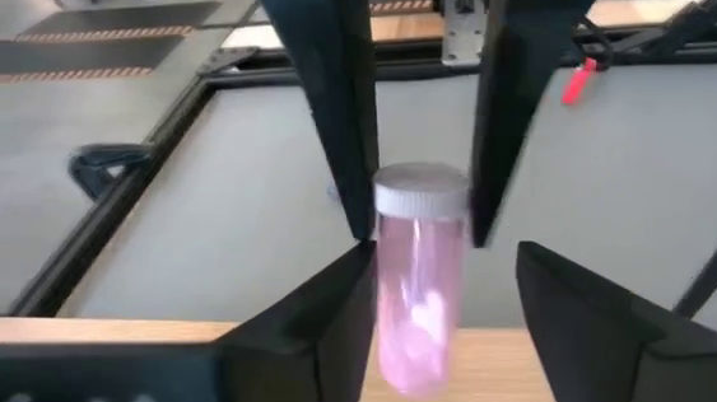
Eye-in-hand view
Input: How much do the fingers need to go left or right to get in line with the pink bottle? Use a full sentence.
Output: The lateral move that lines the hand up with the pink bottle is 0.8 centimetres left.
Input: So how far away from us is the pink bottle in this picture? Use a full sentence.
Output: The pink bottle lies at roughly 9.5 centimetres from the camera.
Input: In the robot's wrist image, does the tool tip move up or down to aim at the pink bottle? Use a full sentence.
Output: The gripper, to aim squarely at the pink bottle, must move in the image up.
